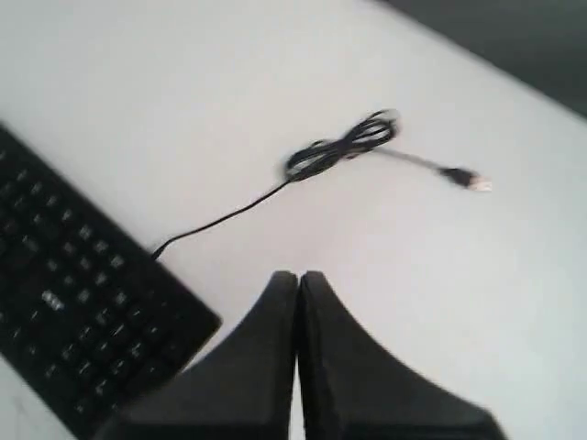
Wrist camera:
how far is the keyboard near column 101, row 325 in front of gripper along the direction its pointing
The keyboard near column 101, row 325 is 0.197 m ahead.
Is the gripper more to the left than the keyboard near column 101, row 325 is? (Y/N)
N.
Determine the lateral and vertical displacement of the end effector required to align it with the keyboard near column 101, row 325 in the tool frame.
Shift 0.147 m to the left and 0.139 m down.
